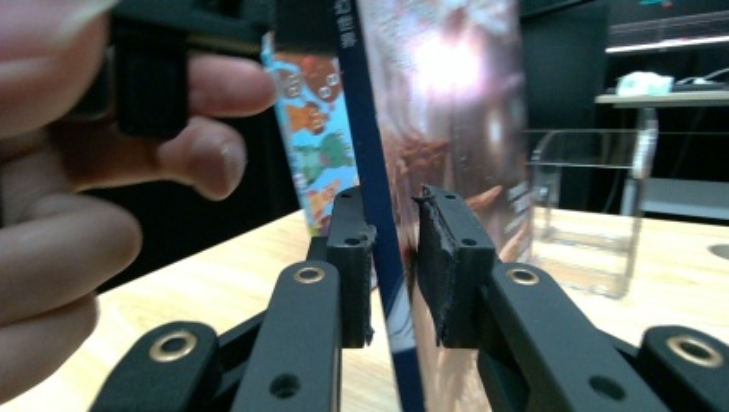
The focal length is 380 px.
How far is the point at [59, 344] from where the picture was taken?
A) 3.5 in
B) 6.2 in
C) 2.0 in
A) 3.5 in

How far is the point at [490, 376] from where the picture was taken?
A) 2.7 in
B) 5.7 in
A) 2.7 in

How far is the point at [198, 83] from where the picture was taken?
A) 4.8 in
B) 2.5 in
A) 4.8 in

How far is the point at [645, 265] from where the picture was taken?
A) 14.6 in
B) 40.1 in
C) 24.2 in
A) 14.6 in

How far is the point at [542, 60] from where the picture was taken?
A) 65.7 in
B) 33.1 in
A) 65.7 in

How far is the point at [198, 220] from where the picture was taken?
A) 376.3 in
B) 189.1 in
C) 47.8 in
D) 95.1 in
C) 47.8 in

